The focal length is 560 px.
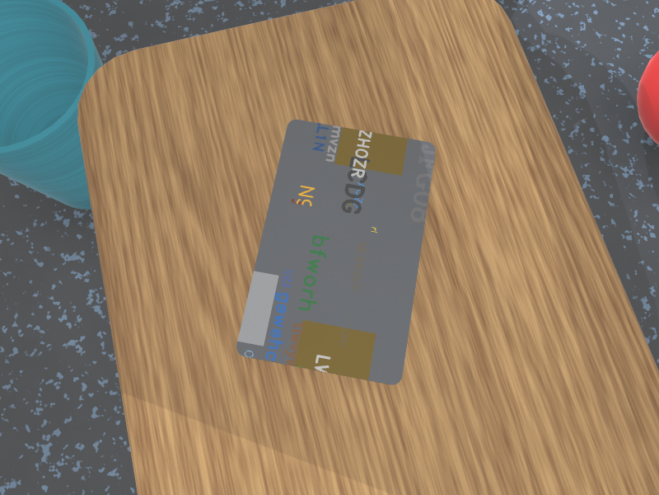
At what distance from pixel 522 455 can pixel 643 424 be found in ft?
0.131

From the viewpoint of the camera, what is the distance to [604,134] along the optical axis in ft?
1.191

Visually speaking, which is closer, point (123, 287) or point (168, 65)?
point (123, 287)

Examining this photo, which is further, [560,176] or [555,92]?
[555,92]

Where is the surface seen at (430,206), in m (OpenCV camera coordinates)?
(0.035, -0.014, 0.194)

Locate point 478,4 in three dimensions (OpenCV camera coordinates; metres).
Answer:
(0.058, -0.095, 0.217)

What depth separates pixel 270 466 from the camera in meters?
0.170

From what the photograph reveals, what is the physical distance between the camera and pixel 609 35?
0.384m

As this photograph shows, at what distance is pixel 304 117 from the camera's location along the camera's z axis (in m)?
0.203

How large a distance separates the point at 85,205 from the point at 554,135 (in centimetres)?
26.6

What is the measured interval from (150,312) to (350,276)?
2.64 inches

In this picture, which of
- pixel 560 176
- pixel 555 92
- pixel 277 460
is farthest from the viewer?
pixel 555 92

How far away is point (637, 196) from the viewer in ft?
1.152

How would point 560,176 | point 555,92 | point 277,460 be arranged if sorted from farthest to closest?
point 555,92
point 560,176
point 277,460

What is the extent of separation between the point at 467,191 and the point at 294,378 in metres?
0.087

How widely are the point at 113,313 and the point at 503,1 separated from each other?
345 millimetres

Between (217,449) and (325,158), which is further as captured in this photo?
(325,158)

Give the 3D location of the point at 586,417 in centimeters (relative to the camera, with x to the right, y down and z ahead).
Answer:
(8.1, 5.3, 17.4)

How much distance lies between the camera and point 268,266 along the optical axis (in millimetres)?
187

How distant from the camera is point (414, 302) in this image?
0.184m

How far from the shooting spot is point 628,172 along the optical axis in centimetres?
35.6

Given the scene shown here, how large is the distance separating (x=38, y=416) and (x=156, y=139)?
20.2 cm

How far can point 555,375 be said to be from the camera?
0.584 ft
